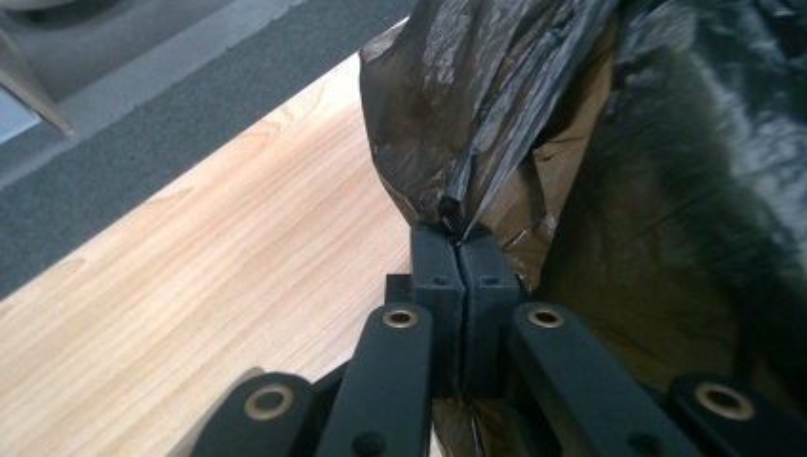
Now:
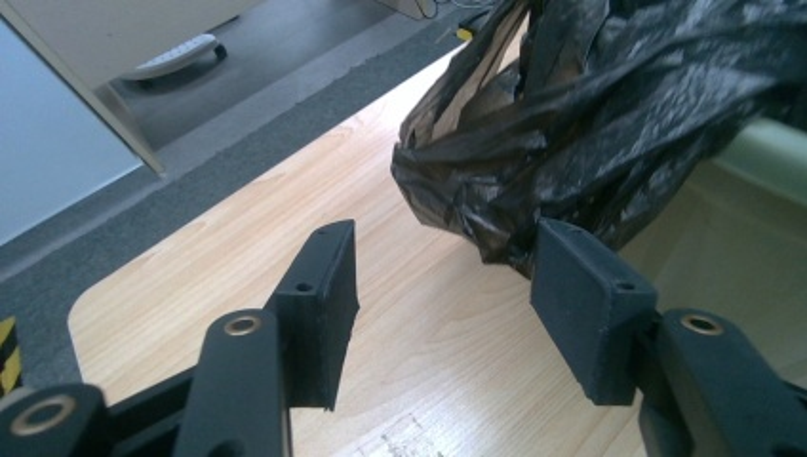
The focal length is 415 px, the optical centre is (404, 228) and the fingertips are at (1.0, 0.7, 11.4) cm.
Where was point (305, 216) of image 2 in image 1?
[219, 252]
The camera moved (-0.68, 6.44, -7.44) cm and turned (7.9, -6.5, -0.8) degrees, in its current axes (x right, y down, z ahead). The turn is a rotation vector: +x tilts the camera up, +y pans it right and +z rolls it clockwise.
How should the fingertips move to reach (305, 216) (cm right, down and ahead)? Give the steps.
In image 1: (219, 252)
Lens distortion: small
With the camera's turn undone = (219, 252) rotated by (-7.9, 6.5, 0.8) degrees = (270, 306)
Disparity in y = 306 - 216 = 90 px
Pixels from centre = 306 - 228 = 78 px
Depth = (focal length * move down - pixels from centre * move ahead) / disparity = (415 * 6.44 - 78 * (-7.44)) / 90 = (2672.6 - (-580.32)) / 90 = 3252.92 / 90 = 36.1 cm
Right of the camera = (x - centre x) * depth / focal length = (305 - 404) * 36.1 / 415 = -8.6 cm
Down from the camera = (y - centre y) * depth / focal length = (216 - 228) * 36.1 / 415 = -1.0 cm
From the fingertips = (right, down, depth) - fingertips = (-8.6, -1.0, 36.1) - (1.0, 0.7, 11.4) = (-9.6, -1.7, 24.7) cm
Between the fingers? no
